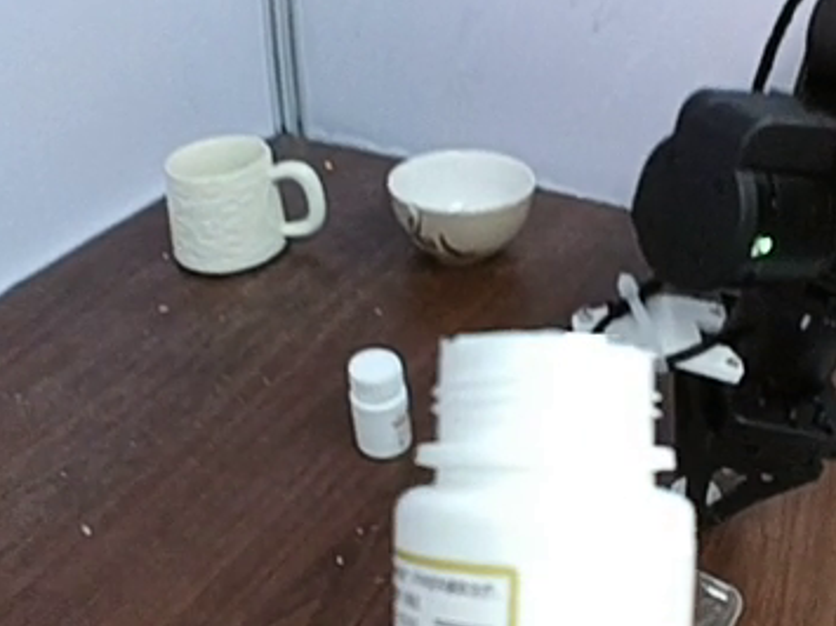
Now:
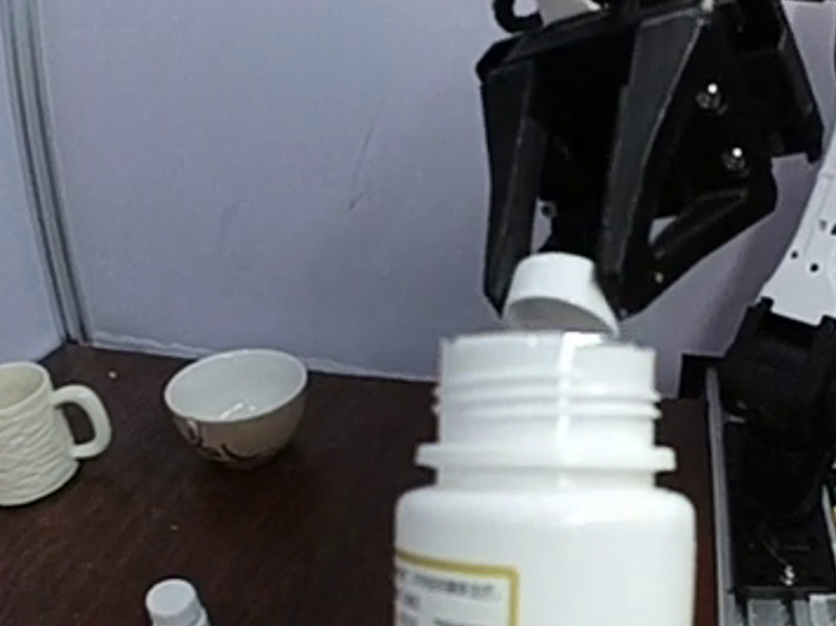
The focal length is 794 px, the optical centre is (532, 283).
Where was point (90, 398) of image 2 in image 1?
[309, 176]
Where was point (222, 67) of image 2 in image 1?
out of view
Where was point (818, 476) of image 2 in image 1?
out of view
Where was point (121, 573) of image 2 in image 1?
[318, 346]
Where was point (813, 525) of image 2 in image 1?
out of view
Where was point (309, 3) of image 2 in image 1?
out of view
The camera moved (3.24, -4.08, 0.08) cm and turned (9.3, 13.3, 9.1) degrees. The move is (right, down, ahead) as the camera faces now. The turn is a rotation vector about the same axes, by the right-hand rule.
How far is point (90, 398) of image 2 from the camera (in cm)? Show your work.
Match in image 1: (309, 176)
Lens distortion: too large to triangulate
Estimated depth ≈ 56.6 cm
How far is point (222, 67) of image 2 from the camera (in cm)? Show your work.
Match in image 1: out of view, so can't triangulate
Estimated depth ≈ 72.0 cm
